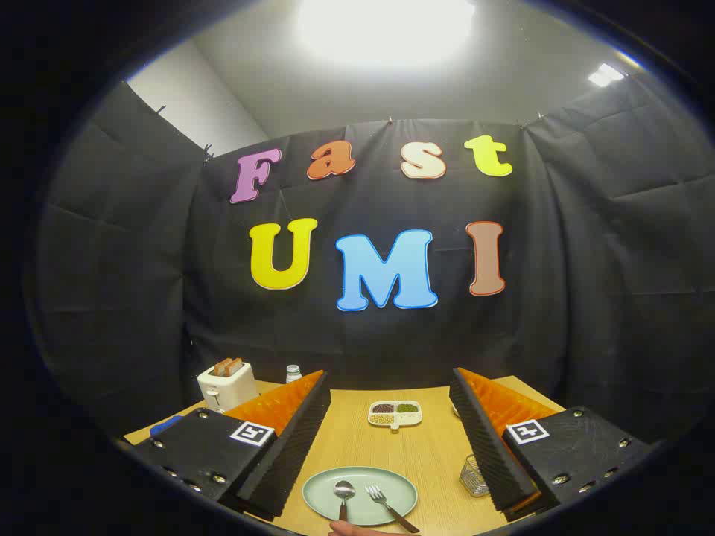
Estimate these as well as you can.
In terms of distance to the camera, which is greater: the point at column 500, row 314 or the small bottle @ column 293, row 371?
the point at column 500, row 314
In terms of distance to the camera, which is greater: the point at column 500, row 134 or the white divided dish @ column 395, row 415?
the point at column 500, row 134
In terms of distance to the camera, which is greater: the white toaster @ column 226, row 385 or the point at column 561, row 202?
the point at column 561, row 202
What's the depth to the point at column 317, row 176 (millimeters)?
approx. 945 millimeters
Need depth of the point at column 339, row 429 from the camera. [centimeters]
approx. 53.0 centimeters
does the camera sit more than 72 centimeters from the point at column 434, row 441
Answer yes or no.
no
